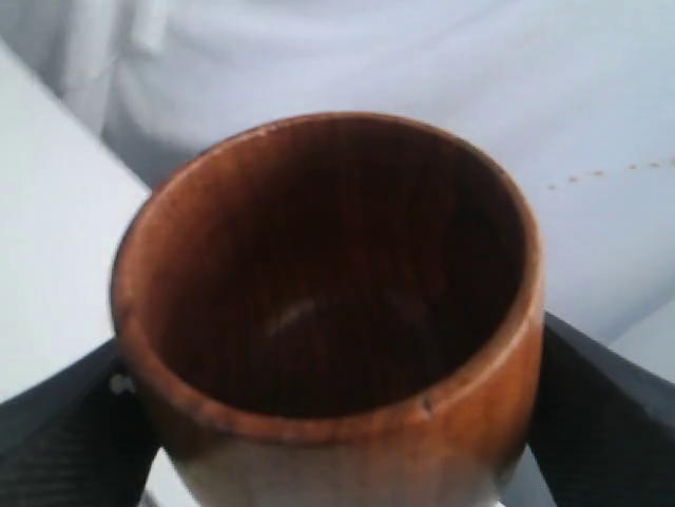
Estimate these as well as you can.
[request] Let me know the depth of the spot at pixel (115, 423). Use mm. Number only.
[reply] 92
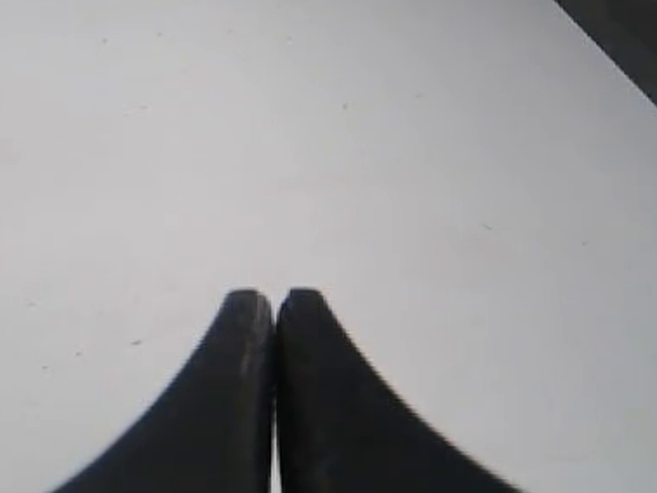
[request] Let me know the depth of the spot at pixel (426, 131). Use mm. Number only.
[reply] 494
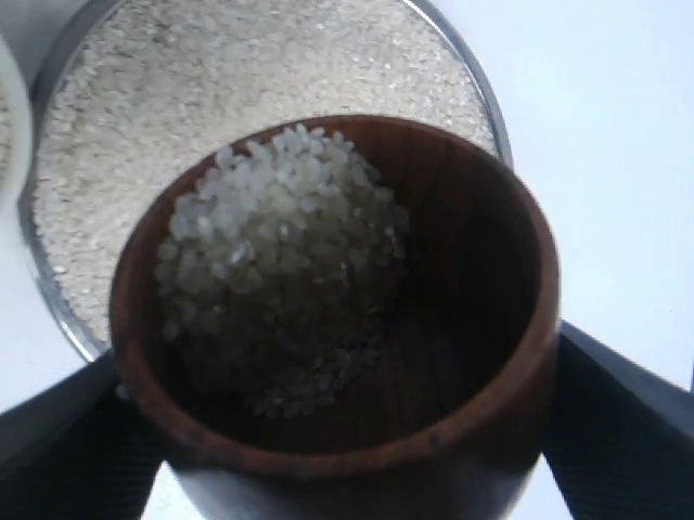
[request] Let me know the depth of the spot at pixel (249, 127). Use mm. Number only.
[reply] 232
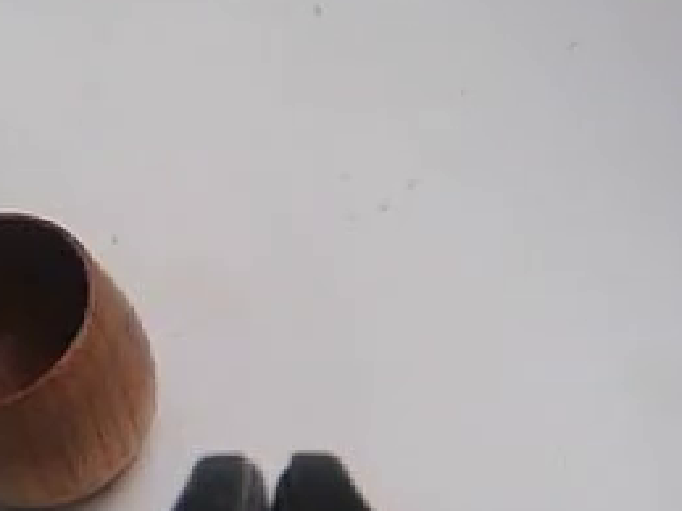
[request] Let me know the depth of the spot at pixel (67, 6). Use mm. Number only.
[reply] 544
